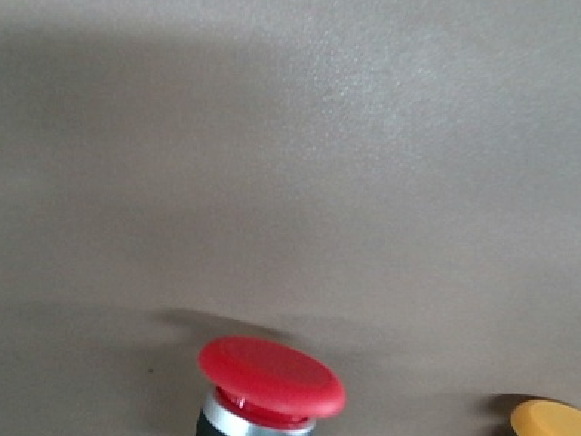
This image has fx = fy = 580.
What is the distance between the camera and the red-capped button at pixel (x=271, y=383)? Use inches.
5.6 inches

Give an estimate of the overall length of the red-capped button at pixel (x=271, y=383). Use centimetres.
3.9 centimetres

